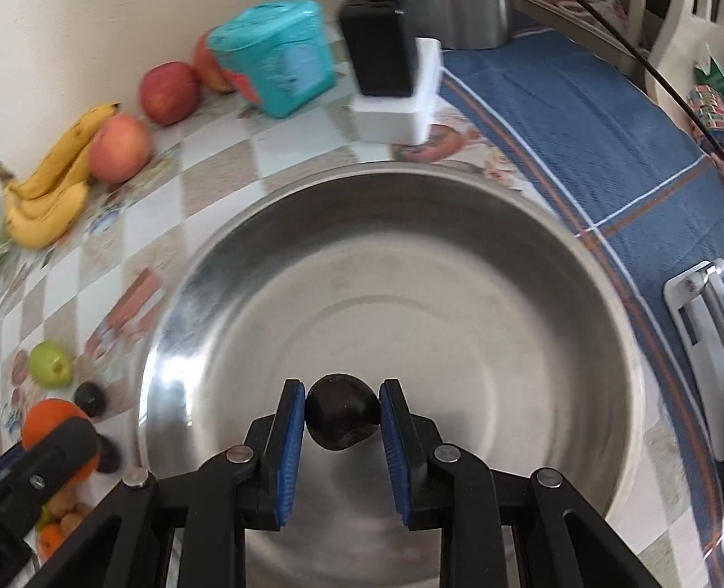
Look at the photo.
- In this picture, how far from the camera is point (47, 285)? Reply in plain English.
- About 24.7cm.
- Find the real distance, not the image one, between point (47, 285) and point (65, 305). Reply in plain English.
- Around 6.4cm, point to point.
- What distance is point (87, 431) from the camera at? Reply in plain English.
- Estimated at 8.7cm.
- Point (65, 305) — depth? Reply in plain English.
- That's 22.7cm.
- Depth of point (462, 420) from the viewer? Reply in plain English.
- Depth: 14.2cm.
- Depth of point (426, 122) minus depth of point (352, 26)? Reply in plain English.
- Roughly 6.0cm farther from the camera.
